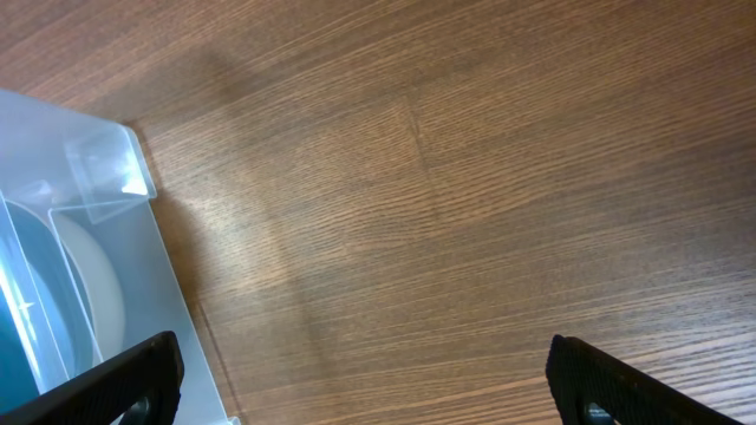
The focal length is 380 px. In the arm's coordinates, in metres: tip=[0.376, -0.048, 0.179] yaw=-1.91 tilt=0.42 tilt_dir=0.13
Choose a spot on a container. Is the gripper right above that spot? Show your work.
Container: at (90, 293)
Where the gripper would land: (427, 244)
Error right in the picture ≈ -0.205 m
Error up in the picture ≈ -0.027 m
Picture right, in the arm's axes = (cos(yaw), sin(yaw)) = (cos(-1.91), sin(-1.91)) = (-0.333, -0.943)
Picture up, in the arm's axes = (-sin(yaw), cos(yaw)) = (0.943, -0.333)
Move = error right × picture right + error up × picture up = -0.205 × (-0.333, -0.943) + (-0.027) × (0.943, -0.333) = (0.043, 0.202) m
New position = tip + move = (0.376, -0.048) + (0.043, 0.202) = (0.419, 0.154) m
Distance to move = √(0.043² + 0.202²) = 0.207 m
Lined up (within 0.02 m)? 0.207 ≥ 0.02, so no
